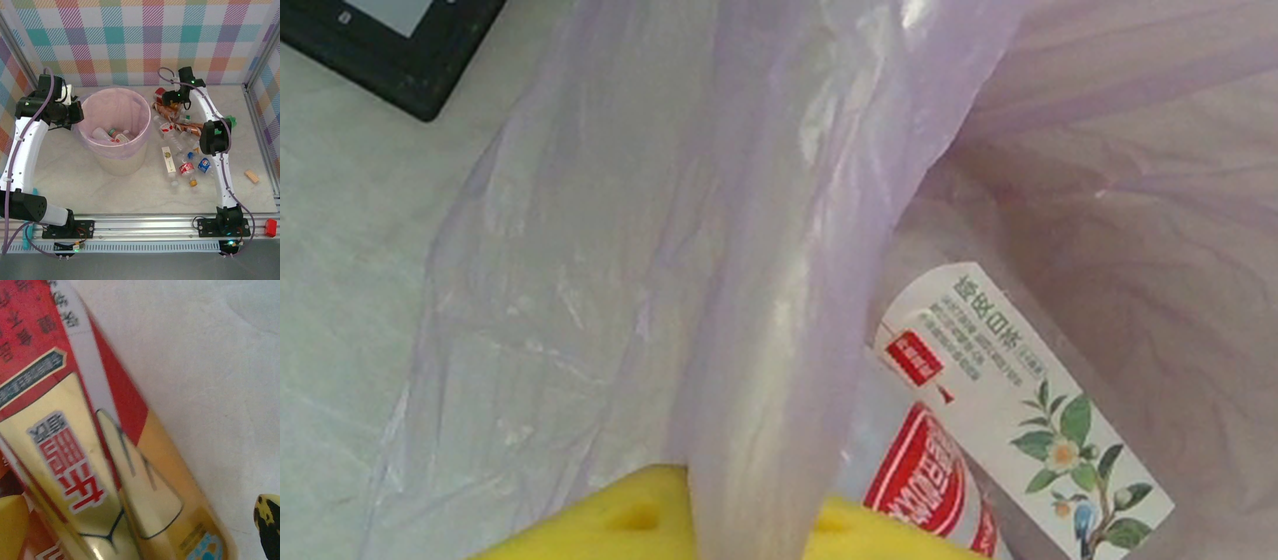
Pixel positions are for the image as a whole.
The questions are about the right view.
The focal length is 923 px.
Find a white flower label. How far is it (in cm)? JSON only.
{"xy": [1024, 420], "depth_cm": 29.7}
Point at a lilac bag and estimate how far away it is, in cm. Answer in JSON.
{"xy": [824, 81], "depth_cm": 8.3}
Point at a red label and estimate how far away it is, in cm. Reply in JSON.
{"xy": [930, 484], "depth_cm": 27.2}
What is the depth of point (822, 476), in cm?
7.4
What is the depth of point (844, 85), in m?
0.082
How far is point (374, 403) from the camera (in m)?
0.340
